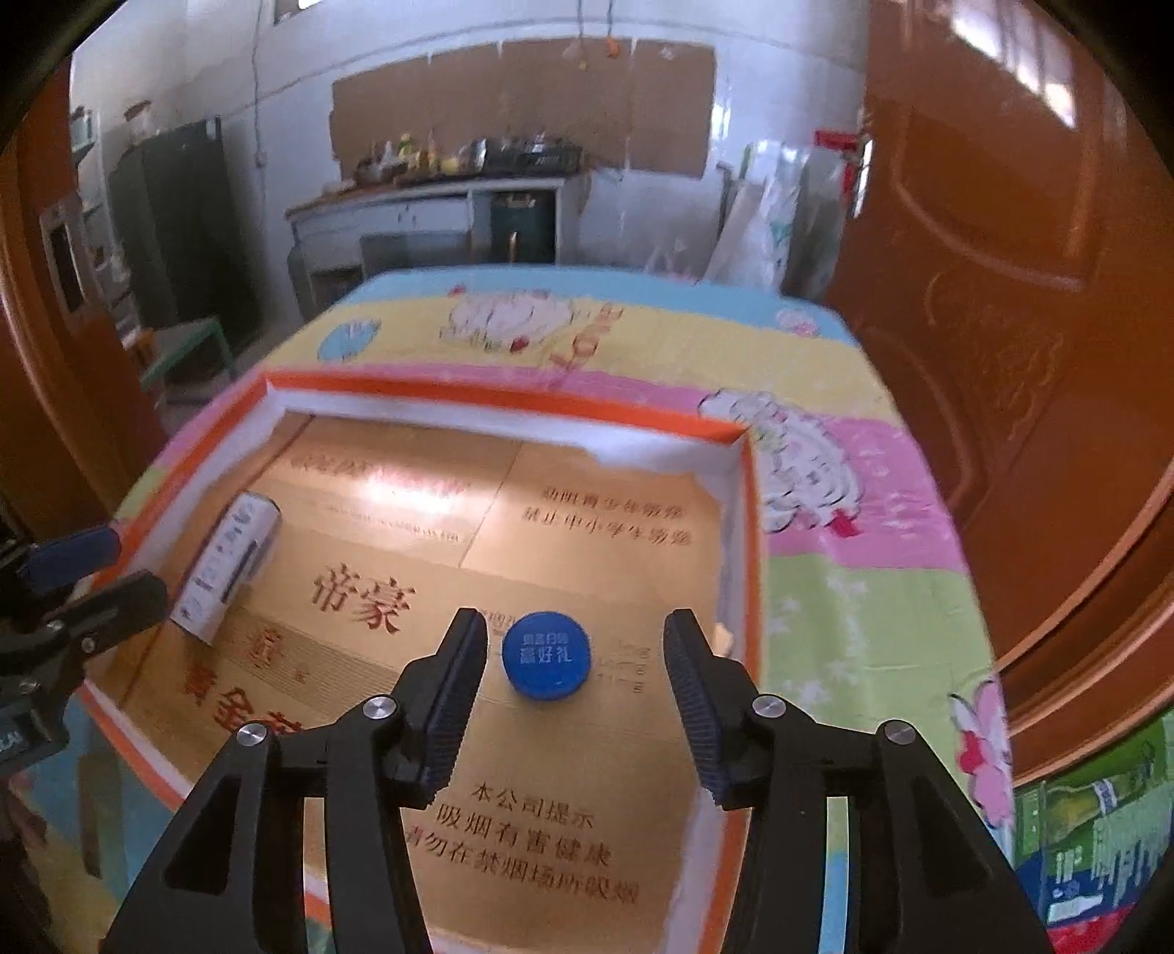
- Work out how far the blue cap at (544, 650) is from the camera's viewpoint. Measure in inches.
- 5.6 in
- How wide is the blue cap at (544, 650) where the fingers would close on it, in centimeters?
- 2.9 cm
